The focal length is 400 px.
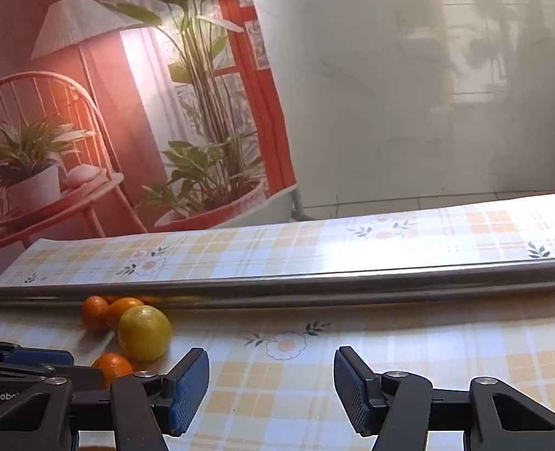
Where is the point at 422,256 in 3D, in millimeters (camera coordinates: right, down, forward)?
(136, 28, 366)

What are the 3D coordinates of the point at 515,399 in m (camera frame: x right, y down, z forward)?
(0.053, 0.037, 0.073)

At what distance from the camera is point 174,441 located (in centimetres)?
24.7

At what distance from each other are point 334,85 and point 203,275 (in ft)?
3.44

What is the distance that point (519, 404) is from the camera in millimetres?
72

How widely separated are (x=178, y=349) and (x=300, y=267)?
0.467ft

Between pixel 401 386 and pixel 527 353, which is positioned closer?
pixel 401 386

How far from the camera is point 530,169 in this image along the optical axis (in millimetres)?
1278

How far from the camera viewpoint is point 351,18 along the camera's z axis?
1173mm

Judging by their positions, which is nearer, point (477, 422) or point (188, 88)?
point (477, 422)

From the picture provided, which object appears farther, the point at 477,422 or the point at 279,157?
the point at 279,157

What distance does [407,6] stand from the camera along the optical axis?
1115 mm

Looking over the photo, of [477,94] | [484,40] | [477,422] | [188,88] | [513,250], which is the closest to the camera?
[477,422]

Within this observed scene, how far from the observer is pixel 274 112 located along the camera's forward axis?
3.838 ft

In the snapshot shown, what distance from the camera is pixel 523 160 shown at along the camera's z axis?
1.27 meters

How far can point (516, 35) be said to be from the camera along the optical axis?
1.07 metres

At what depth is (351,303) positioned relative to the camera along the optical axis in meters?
0.32

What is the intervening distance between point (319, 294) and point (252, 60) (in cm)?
92.7

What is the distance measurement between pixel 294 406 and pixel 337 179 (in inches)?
49.52

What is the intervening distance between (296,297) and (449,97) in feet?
3.86

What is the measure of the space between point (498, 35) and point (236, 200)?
1012 millimetres

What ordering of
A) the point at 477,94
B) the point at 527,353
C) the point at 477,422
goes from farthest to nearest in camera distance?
1. the point at 477,94
2. the point at 527,353
3. the point at 477,422

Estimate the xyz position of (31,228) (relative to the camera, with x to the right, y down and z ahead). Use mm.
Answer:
(-612, -4, 889)
